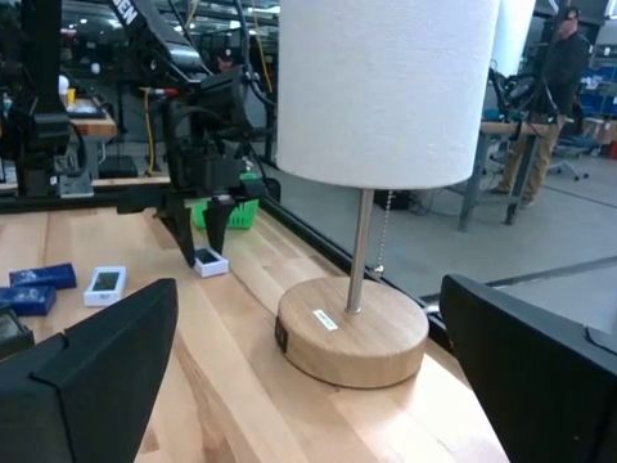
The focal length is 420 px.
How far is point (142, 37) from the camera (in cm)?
48.4
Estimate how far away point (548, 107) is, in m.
3.099
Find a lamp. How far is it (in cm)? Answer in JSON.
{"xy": [383, 64], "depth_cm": 25.3}
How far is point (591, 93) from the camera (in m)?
4.874
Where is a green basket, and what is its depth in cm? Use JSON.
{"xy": [244, 220], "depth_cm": 65.4}
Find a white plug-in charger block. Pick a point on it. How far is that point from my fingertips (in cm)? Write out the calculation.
Where the fingertips would meet: pixel (319, 302), depth ~ 10.9 cm
White plug-in charger block: pixel (104, 293), depth ~ 42.6 cm
Forward = object depth - fingertip depth = 42.6 - 10.9 = 31.7 cm
Right of the fingertips ~ -18.8 cm
Down from the fingertips ~ 4.5 cm
Straight-line distance = sqrt(forward**2 + right**2 + down**2) = sqrt(31.7**2 + (-18.8)**2 + 4.5**2) = 37.1 cm
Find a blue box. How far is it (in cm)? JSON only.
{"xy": [30, 300], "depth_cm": 40.1}
